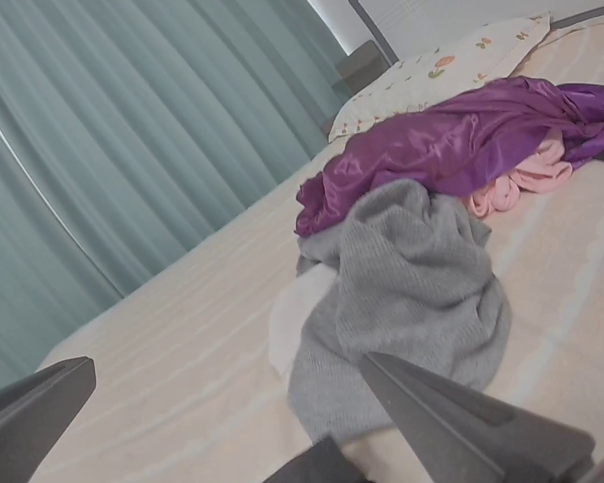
In this photo, does the surface at (113, 69) lie less than 60 cm from the point the shot was taken from? No
How far is the surface at (90, 425) from me, looking through this camera? Around 34.5 cm
Find the depth of the surface at (46, 34). Around 86.0 cm
Work out how far the surface at (244, 221) is from the camera's viewpoint. Around 94.2 cm
Looking at this photo, what's the depth of the surface at (401, 298)? Around 19.2 cm
